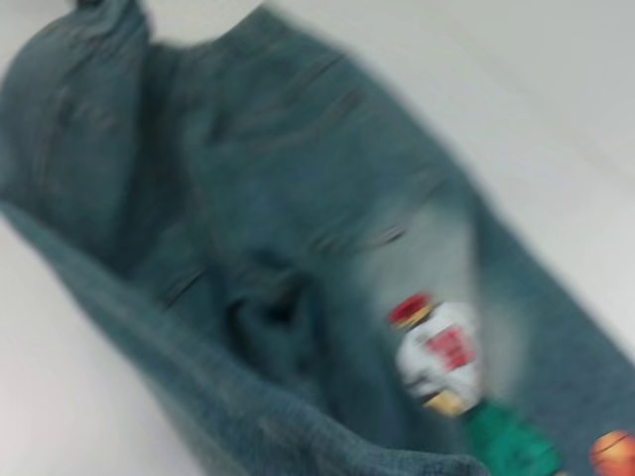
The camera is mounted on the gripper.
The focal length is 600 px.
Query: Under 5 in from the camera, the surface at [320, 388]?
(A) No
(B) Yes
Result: (A)
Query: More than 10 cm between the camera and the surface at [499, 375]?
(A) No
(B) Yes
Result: (B)
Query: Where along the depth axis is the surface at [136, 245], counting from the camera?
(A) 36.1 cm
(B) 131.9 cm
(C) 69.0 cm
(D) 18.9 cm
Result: (A)
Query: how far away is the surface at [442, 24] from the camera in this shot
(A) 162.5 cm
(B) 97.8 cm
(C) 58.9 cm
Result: (C)
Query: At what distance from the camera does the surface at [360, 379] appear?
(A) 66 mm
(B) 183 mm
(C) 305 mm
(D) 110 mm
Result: (C)
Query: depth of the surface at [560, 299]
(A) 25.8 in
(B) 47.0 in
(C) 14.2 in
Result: (C)
